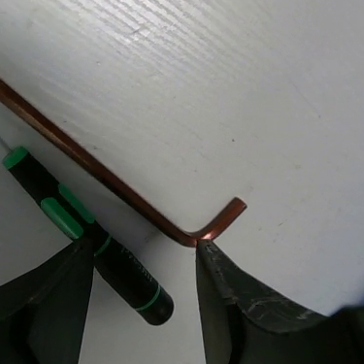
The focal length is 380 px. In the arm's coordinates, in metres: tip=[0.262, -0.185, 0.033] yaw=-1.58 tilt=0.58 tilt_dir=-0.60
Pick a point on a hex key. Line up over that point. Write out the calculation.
Hex key: at (61, 138)
Spot straight below the gripper: (128, 224)
Gap right in the picture ≈ -0.025 m
Gap up in the picture ≈ 0.041 m
Picture right, in the arm's axes = (cos(yaw), sin(yaw)) = (cos(-1.58), sin(-1.58)) = (-0.009, -1.000)
Picture up, in the arm's axes = (-sin(yaw), cos(yaw)) = (1.000, -0.009)
Move = gap right · picture right + gap up · picture up = -0.025 · (-0.009, -1.000) + 0.041 · (1.000, -0.009) = (0.041, 0.025) m
Goal = tip + move = (0.262, -0.185) + (0.041, 0.025) = (0.303, -0.160) m
Distance to move = √(0.041² + 0.025²) = 0.048 m
Lined up to begin with (within 0.02 m)? 0.048 ≥ 0.02, so no
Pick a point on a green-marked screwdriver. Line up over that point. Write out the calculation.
Green-marked screwdriver: at (61, 209)
Spot straight below the gripper: (128, 224)
Gap right in the picture ≈ -0.029 m
Gap up in the picture ≈ 0.017 m
Picture right, in the arm's axes = (cos(yaw), sin(yaw)) = (cos(-1.58), sin(-1.58)) = (-0.009, -1.000)
Picture up, in the arm's axes = (-sin(yaw), cos(yaw)) = (1.000, -0.009)
Move = gap right · picture right + gap up · picture up = -0.029 · (-0.009, -1.000) + 0.017 · (1.000, -0.009) = (0.017, 0.029) m
Goal = tip + move = (0.262, -0.185) + (0.017, 0.029) = (0.279, -0.156) m
Distance to move = √(0.017² + 0.029²) = 0.034 m
Lined up to begin with (within 0.02 m)? 0.034 ≥ 0.02, so no
